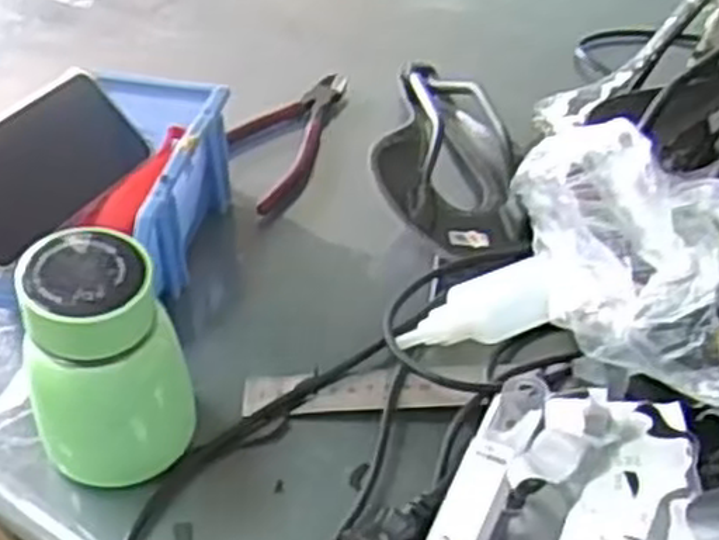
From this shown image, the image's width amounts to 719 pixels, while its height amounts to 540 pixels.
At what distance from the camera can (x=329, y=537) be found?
49.0 centimetres

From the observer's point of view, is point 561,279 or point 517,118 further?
point 517,118

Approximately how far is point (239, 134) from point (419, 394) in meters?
0.288

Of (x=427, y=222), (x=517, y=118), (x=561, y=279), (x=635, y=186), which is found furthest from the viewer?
(x=517, y=118)

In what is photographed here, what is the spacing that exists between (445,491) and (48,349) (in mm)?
205

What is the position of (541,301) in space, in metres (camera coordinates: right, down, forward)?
(0.101, 0.018, 0.580)

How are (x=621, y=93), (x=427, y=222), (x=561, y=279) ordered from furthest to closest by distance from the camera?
(x=621, y=93) → (x=427, y=222) → (x=561, y=279)

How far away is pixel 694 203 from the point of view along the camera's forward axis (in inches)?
22.94

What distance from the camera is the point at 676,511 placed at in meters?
0.472

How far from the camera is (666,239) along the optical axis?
497 millimetres

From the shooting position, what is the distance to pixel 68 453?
1.637ft

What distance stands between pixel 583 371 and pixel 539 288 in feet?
0.186

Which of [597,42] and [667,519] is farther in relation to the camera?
[597,42]

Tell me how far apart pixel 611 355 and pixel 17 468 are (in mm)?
318

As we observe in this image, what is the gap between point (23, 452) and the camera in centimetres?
53.1

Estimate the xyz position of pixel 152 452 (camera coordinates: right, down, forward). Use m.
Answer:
(-0.108, 0.095, 0.517)

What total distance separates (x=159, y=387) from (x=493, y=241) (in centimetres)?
25.0

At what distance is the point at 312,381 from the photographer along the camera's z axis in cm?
56.2

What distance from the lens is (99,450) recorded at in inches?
19.70

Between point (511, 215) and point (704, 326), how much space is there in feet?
0.605

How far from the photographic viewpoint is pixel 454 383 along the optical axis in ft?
1.818

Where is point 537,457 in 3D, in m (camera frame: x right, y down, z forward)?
(0.084, 0.090, 0.491)
